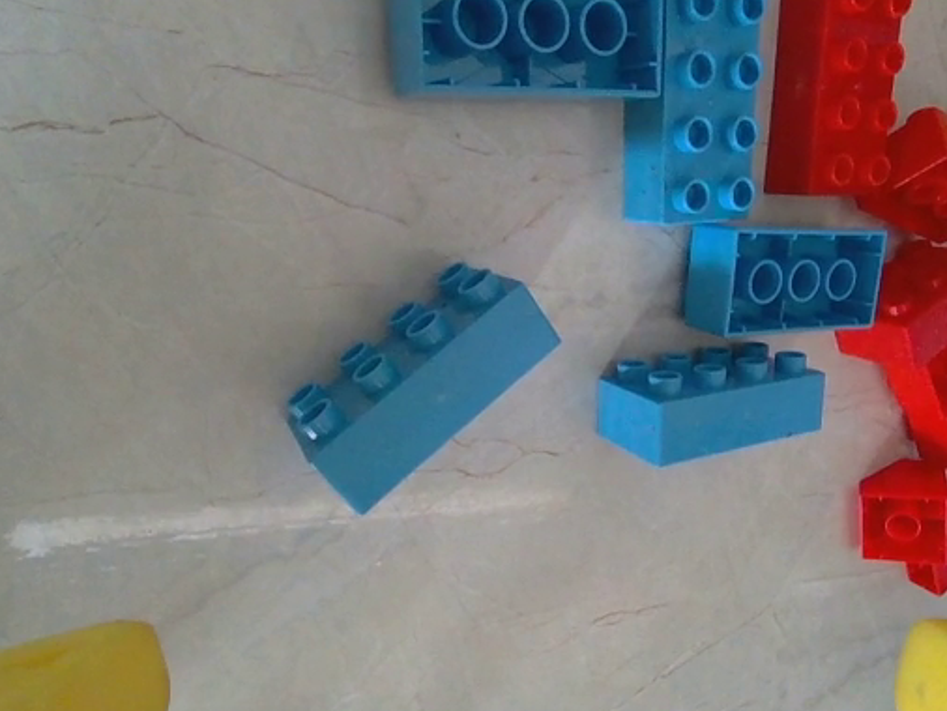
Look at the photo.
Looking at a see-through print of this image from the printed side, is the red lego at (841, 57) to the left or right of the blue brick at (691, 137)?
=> right
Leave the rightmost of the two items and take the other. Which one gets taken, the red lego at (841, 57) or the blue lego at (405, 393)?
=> the blue lego
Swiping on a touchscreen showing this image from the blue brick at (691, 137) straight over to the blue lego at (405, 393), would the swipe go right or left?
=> left
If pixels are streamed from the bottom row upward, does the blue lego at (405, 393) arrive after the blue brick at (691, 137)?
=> no
